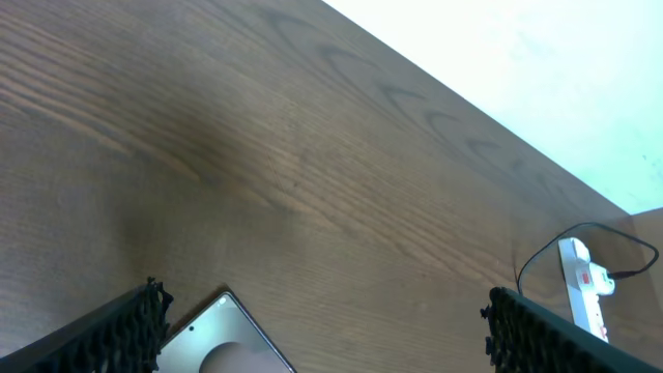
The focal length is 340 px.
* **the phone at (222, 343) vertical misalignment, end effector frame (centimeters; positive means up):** -16.6
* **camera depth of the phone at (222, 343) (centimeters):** 27.7
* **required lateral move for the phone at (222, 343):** left
